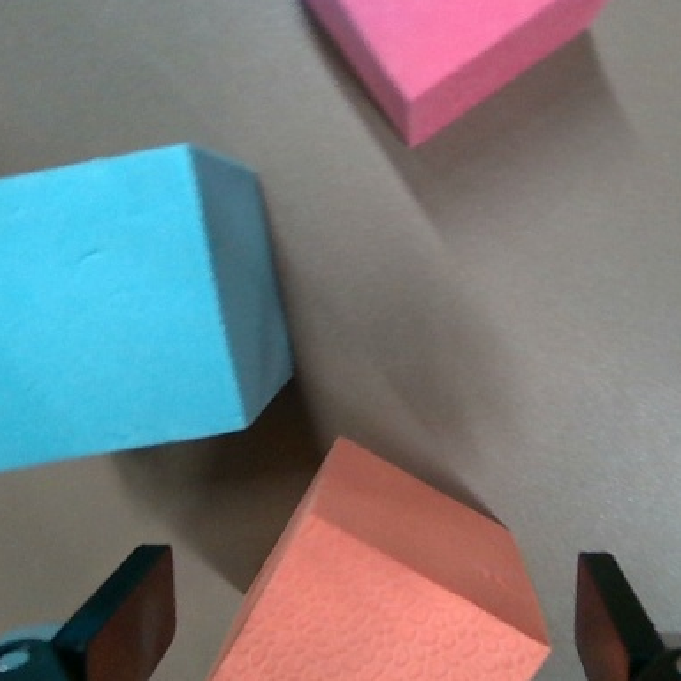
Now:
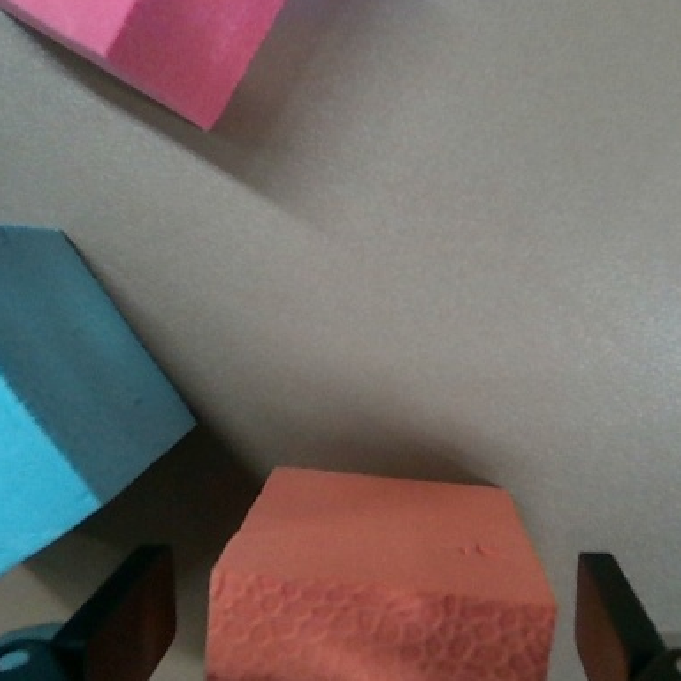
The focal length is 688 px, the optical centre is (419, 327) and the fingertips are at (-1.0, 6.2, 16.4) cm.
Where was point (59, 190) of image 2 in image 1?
[268, 140]
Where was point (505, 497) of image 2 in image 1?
[510, 539]
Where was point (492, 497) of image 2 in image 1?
[504, 537]
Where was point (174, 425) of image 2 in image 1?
[283, 371]
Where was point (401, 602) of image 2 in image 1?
[438, 597]
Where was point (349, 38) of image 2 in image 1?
[553, 126]
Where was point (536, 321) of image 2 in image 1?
[596, 412]
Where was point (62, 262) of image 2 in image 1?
[253, 204]
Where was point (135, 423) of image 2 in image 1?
[268, 363]
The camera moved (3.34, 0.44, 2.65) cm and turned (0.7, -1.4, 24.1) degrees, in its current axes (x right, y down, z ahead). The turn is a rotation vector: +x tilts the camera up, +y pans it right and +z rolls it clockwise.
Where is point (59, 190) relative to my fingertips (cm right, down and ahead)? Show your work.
In image 1: (268, 140)
Lens distortion: small
With the camera's turn undone = (268, 140) rotated by (-0.7, 1.4, -24.1) degrees = (225, 224)
Disparity in x = 225 - 59 = 166 px
Pixels from centre = 225 - 419 = -194 px
Depth = (focal length * move right - pixels from centre * move ahead) / disparity = (688 * 3.34 - (-194) * 2.65) / 166 = (2297.92 - (-514.1)) / 166 = 2812.02 / 166 = 16.9 cm
Right of the camera = (x - centre x) * depth / focal length = (59 - 419) * 16.9 / 688 = -8.8 cm
Down from the camera = (y - centre y) * depth / focal length = (190 - 327) * 16.9 / 688 = -3.4 cm
From the fingertips = (right, down, depth) - fingertips = (-8.8, -3.4, 16.9) - (-1.0, 6.2, 16.4) = (-7.8, -9.6, 0.5) cm
Between the fingers? no
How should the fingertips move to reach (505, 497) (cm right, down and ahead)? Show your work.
In image 1: (510, 539)
Lens distortion: small
With the camera's turn undone = (510, 539) rotated by (-0.7, 1.4, -24.1) degrees = (608, 489)
Disparity in x = 608 - 505 = 103 px
Pixels from centre = 608 - 419 = 189 px
Depth = (focal length * move right - pixels from centre * move ahead) / disparity = (688 * 3.34 - 189 * 2.65) / 103 = (2297.92 - 500.85) / 103 = 1797.07 / 103 = 17.4 cm
Right of the camera = (x - centre x) * depth / focal length = (505 - 419) * 17.4 / 688 = 2.2 cm
Down from the camera = (y - centre y) * depth / focal length = (497 - 327) * 17.4 / 688 = 4.3 cm
From the fingertips = (right, down, depth) - fingertips = (2.2, 4.3, 17.4) - (-1.0, 6.2, 16.4) = (3.2, -1.9, 1.0) cm
Between the fingers? maybe
